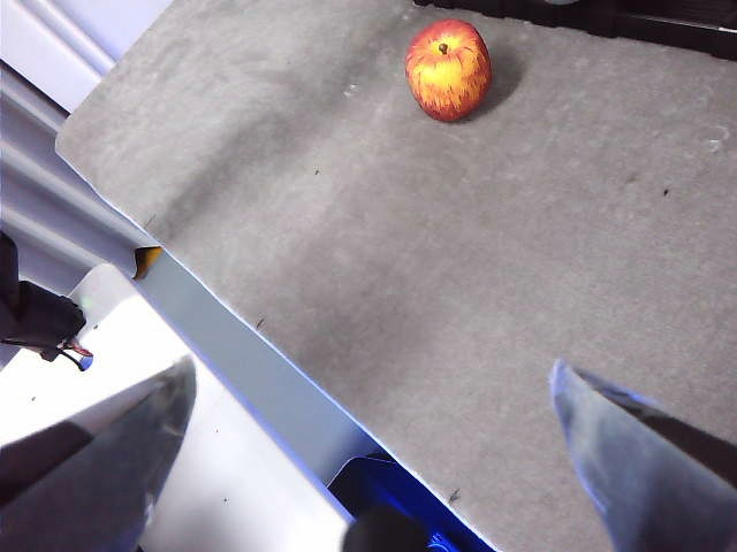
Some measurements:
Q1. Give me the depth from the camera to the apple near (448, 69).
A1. It's roughly 40.7 cm from the lens.

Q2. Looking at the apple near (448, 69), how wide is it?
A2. 6.7 cm

